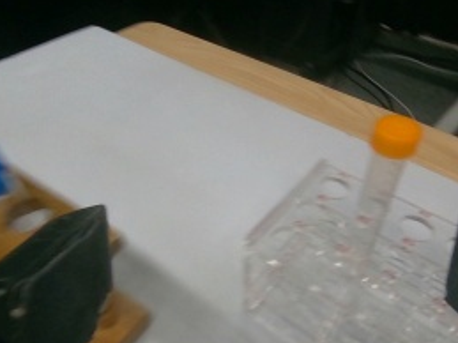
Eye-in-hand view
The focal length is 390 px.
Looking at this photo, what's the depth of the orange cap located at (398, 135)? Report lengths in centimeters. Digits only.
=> 16.8
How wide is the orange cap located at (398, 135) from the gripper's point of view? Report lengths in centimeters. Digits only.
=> 1.9
